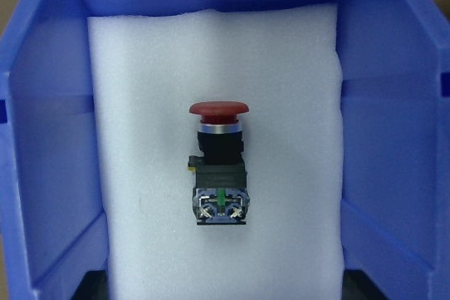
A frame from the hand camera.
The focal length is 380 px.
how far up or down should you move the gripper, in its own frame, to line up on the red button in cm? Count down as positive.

-2.2

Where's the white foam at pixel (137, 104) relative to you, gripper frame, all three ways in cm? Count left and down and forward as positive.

5.6, -6.9, 11.8

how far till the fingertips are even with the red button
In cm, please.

8.6

